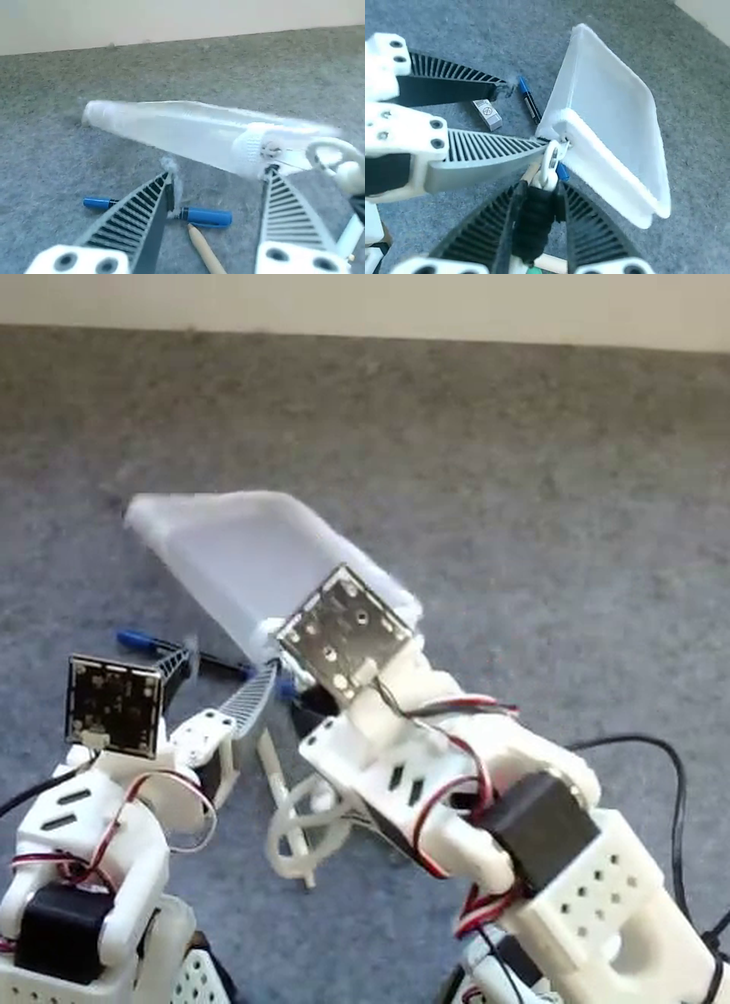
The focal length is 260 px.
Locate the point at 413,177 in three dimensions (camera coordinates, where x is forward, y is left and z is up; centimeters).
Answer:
(10.7, 5.9, -1.7)

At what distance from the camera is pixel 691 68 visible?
380mm

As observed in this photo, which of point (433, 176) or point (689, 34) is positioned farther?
point (689, 34)

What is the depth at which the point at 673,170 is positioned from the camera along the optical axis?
303 mm

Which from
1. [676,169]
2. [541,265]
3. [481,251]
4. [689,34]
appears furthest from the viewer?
[689,34]

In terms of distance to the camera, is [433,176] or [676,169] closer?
[433,176]

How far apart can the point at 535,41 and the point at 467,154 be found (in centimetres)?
28.0

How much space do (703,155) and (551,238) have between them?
21.1cm

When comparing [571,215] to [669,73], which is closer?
[571,215]

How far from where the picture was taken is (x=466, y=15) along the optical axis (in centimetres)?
36.1

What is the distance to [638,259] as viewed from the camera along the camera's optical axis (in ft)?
0.252

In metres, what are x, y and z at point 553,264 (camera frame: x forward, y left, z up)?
(0.235, 0.002, -0.116)

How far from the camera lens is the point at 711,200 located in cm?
29.4

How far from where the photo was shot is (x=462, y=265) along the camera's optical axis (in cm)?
7.1

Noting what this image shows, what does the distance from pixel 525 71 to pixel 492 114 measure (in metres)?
0.082

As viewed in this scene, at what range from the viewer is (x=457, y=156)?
112 millimetres

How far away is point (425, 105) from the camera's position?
156mm

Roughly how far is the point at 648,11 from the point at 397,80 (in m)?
0.410

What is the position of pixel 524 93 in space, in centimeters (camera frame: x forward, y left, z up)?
(31.4, 3.7, 5.4)

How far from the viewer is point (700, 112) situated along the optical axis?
1.136 ft

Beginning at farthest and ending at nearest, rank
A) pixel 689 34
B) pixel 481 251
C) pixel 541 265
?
pixel 689 34 → pixel 541 265 → pixel 481 251

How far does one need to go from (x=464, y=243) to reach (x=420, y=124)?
0.177 feet

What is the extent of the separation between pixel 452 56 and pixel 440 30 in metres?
0.048
